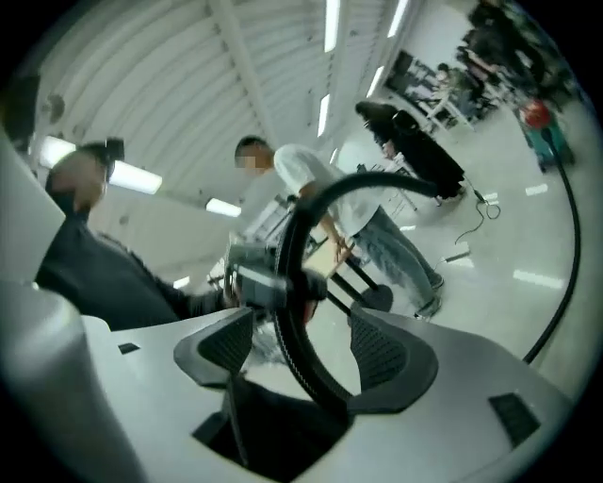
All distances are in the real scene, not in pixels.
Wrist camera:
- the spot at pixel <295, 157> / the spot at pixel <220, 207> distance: 2.307 m.
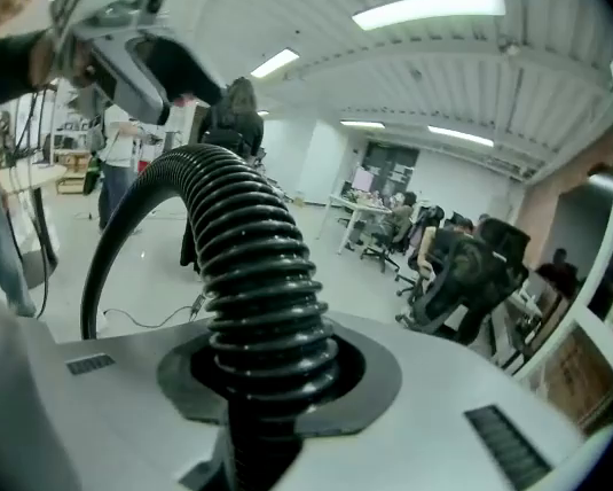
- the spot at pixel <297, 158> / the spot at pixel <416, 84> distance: 3.326 m.
